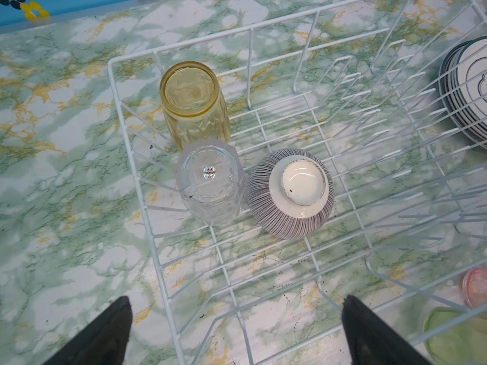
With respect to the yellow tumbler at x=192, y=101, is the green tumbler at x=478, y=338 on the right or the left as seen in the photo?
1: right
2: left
1

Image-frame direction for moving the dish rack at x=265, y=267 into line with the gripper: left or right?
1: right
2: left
2

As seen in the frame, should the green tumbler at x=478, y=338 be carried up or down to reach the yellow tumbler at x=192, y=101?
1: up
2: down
1

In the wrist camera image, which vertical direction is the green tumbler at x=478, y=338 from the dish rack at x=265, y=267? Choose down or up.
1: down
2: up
1

